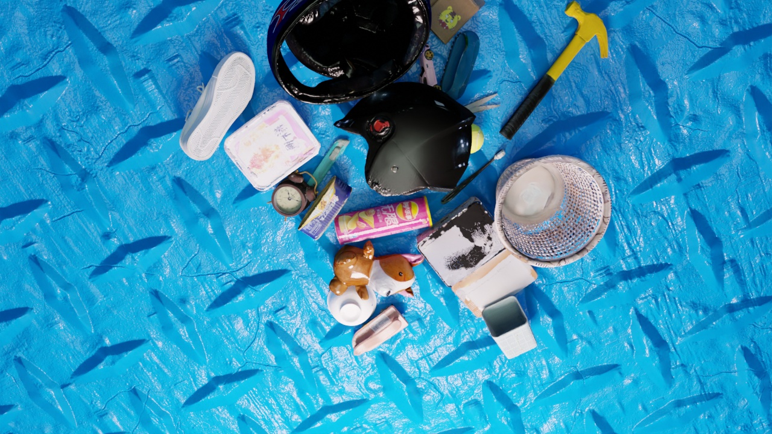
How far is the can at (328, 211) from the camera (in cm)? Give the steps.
Opposite edges: (344, 182), (306, 234)
Physical size ≈ 14.2 cm
Size in the image = √((344 - 306)² + (234 - 182)²) = 64 px
Focal length ≈ 550 px
Depth = focal length · physical size / size in the image = 550 · 14.2 / 64 = 122.0 cm
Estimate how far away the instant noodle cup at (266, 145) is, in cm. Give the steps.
Opposite edges: (239, 169), (304, 122)
Physical size ≈ 17.2 cm
Size in the image = √((304 - 239)² + (169 - 122)²) = 80 px
Depth = focal length · physical size / size in the image = 550 · 17.2 / 80 = 118.2 cm
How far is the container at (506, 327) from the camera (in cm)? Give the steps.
Opposite edges: (497, 301), (521, 353)
Physical size ≈ 13.4 cm
Size in the image = √((521 - 497)² + (353 - 301)²) = 57 px
Depth = focal length · physical size / size in the image = 550 · 13.4 / 57 = 129.3 cm
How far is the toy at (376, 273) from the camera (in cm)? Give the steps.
Opposite edges: (333, 259), (423, 259)
Physical size ≈ 20.2 cm
Size in the image = 423 - 333 = 90 px
Depth = focal length · physical size / size in the image = 550 · 20.2 / 90 = 123.4 cm
